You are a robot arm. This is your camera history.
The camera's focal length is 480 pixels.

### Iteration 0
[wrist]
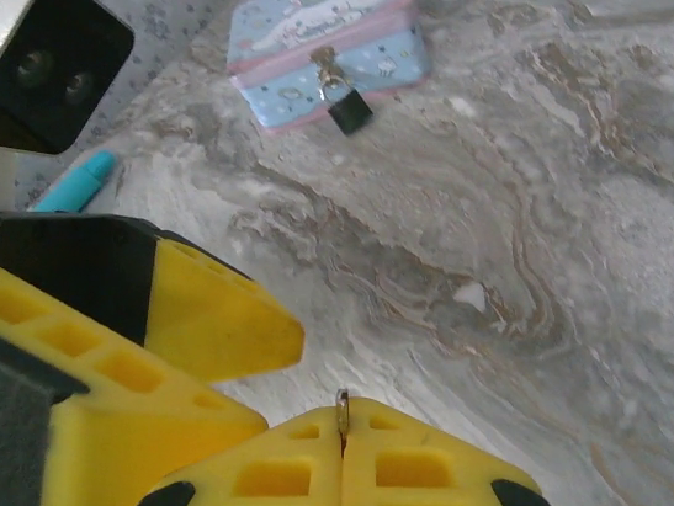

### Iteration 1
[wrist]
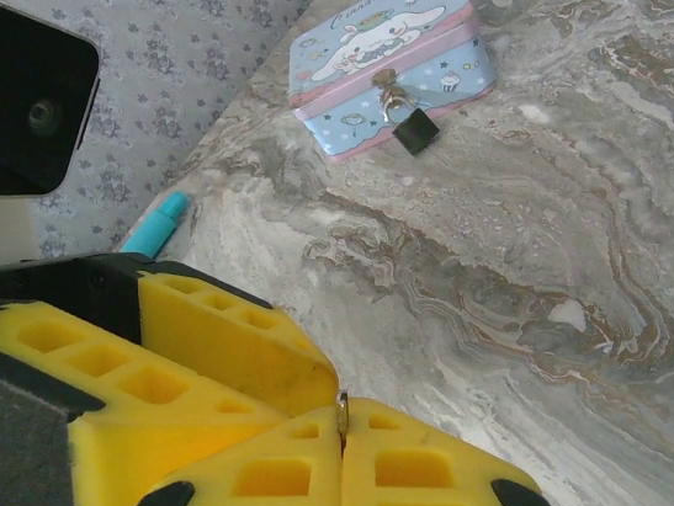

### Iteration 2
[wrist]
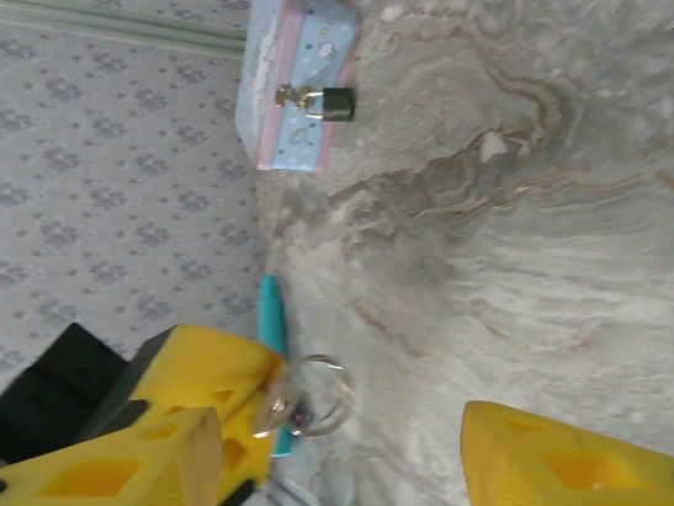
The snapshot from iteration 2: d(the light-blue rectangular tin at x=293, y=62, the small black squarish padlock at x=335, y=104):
5.5 cm.
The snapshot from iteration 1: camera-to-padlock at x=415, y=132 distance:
41.3 cm.

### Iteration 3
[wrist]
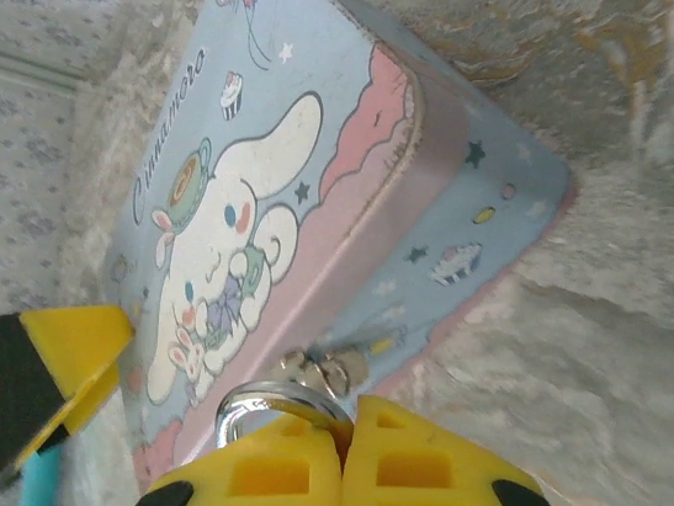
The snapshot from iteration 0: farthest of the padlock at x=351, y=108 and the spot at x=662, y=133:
The padlock at x=351, y=108.
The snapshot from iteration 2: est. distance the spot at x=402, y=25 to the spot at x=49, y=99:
60.6 cm.

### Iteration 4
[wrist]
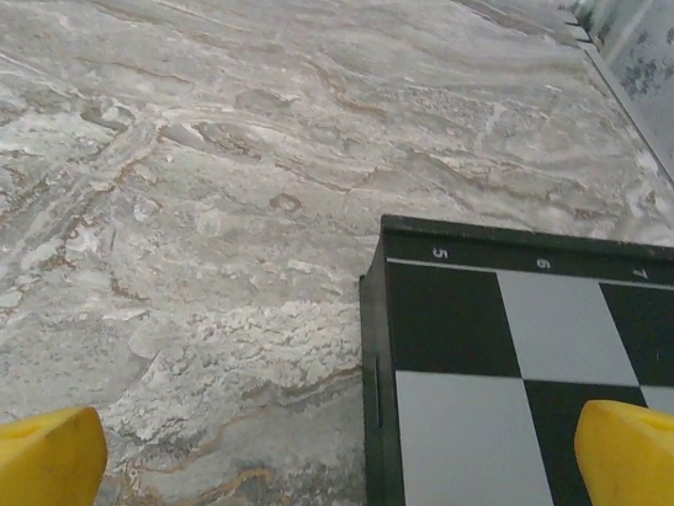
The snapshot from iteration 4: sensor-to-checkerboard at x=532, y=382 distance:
14.6 cm.
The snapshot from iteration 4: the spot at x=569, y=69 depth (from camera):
35.8 cm.
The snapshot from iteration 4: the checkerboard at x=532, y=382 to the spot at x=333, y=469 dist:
7.0 cm.
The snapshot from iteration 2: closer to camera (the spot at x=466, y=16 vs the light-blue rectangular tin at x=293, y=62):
The spot at x=466, y=16.
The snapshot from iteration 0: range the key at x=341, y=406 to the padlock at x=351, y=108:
36.9 cm.
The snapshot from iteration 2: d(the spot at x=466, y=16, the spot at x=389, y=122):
10.9 cm.
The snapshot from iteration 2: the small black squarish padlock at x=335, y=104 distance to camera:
45.6 cm.
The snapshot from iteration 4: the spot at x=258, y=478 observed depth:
15.5 cm.
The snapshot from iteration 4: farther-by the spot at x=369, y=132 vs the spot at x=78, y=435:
18.4 cm.
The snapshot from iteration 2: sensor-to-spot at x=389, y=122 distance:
40.4 cm.
